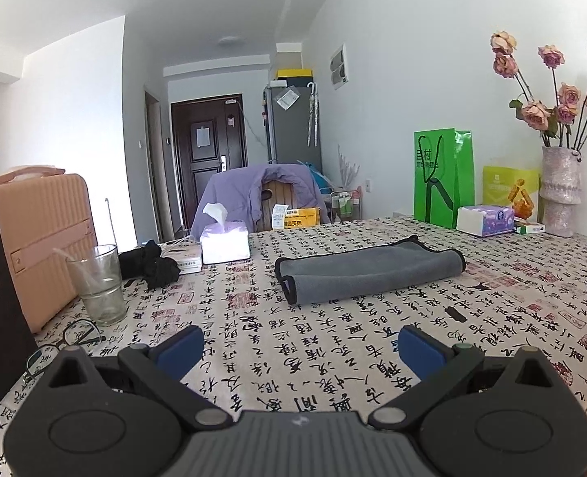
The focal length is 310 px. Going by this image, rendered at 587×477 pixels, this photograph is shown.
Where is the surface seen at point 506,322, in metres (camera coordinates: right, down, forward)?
(0.263, 0.101, 0.300)

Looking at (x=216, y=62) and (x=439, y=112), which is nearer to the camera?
(x=439, y=112)

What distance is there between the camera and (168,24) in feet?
8.649

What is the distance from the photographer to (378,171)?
2.041 metres

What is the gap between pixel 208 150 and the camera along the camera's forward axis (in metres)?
4.839

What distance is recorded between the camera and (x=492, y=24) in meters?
0.732

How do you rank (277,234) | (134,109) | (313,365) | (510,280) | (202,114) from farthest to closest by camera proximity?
(202,114), (134,109), (277,234), (510,280), (313,365)

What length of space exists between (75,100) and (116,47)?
66.0 cm

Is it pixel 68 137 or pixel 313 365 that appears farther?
pixel 68 137

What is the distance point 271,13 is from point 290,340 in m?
3.646

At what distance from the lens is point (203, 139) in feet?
15.678

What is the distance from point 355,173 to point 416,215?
1625 millimetres

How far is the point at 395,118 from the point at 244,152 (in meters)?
3.625

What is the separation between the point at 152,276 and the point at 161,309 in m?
0.106

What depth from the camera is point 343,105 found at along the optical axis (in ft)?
8.109

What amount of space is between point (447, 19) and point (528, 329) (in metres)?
1.335

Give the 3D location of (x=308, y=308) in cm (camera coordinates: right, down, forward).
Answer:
(2.0, 9.5, 41.0)

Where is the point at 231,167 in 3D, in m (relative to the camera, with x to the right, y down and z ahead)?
(-1.042, -1.197, 4.977)

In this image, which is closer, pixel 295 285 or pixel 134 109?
pixel 295 285

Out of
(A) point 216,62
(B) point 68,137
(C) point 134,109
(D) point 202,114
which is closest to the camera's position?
(B) point 68,137

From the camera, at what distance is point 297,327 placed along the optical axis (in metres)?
0.362

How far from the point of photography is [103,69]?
222.5cm

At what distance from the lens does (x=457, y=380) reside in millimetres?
67
